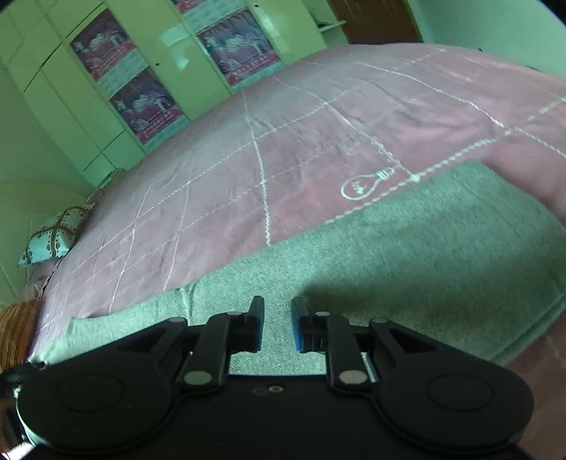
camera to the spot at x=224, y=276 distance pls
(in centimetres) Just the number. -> 21.5
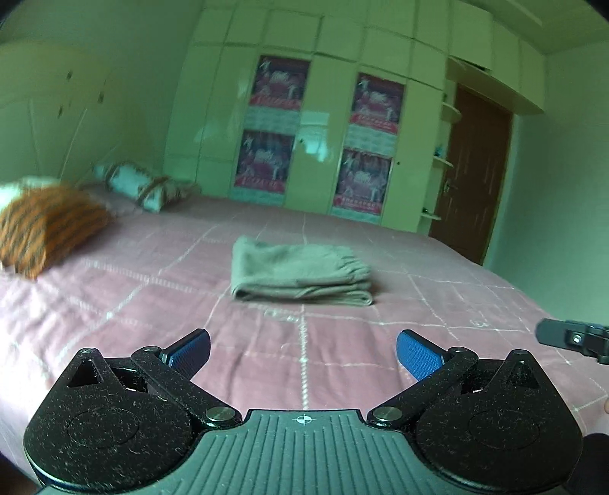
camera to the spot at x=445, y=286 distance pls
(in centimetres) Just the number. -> 81.0
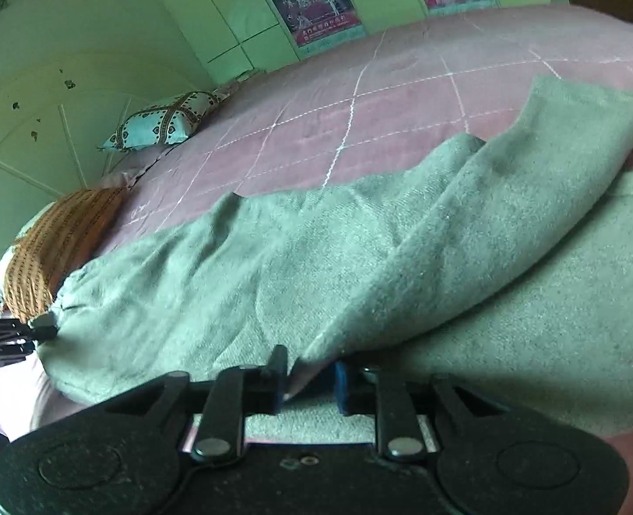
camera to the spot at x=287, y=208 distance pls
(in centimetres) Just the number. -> 30.8
